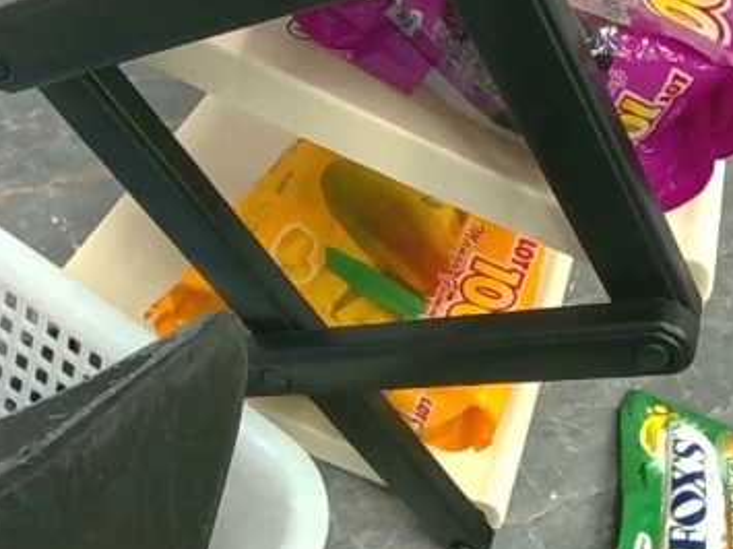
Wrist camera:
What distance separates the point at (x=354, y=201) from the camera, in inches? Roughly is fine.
17
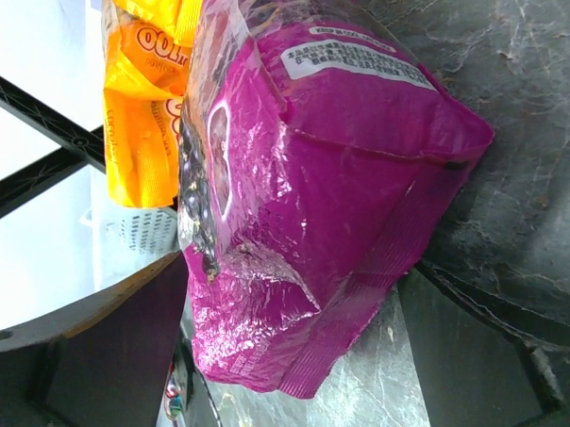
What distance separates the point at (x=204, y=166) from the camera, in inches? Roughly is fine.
5
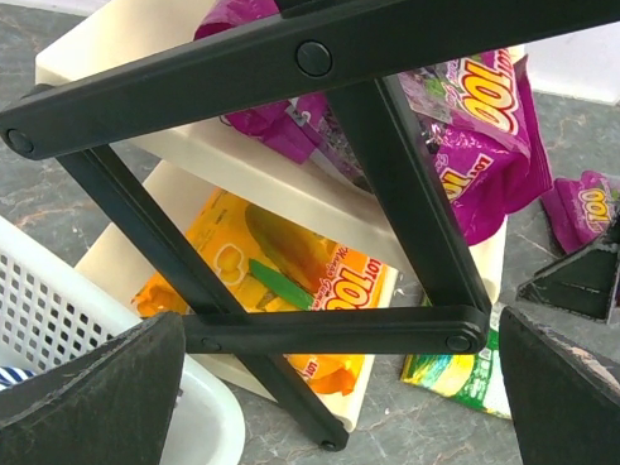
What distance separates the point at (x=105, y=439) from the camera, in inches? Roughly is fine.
4
